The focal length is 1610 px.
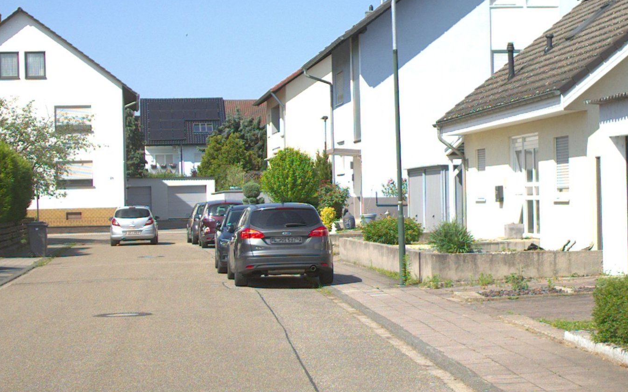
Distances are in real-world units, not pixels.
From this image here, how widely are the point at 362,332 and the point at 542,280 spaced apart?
8.19 m

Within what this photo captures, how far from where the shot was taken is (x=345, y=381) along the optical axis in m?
13.5

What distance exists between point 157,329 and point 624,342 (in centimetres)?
632

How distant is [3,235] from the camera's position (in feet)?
156

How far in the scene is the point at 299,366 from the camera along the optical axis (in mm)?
14775

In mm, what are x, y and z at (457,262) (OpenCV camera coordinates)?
(2368, 1100, 26478)

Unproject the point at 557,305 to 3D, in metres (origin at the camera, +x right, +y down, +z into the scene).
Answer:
(3.22, 1.44, 21.19)

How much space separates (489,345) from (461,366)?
1777 mm

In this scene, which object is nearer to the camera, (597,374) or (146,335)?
(597,374)

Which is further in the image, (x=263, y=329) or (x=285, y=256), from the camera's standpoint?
(x=285, y=256)

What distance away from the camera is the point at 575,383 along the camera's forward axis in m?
12.8

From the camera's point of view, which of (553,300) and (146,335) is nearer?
(146,335)

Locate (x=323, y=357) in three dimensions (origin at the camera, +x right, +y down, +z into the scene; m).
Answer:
(0.09, 1.55, 15.48)

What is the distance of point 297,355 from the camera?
51.8 feet

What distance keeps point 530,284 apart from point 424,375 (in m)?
9.90

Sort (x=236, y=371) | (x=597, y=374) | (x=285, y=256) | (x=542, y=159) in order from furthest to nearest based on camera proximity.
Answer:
(x=542, y=159) > (x=285, y=256) > (x=236, y=371) > (x=597, y=374)

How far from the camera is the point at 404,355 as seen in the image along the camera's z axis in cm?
1574

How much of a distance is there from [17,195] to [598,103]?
22.9 metres

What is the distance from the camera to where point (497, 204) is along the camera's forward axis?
127 ft

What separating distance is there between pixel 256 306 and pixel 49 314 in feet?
9.94

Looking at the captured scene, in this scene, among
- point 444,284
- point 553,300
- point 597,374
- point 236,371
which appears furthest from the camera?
point 444,284

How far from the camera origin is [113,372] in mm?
14242

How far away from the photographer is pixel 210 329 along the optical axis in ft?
61.4
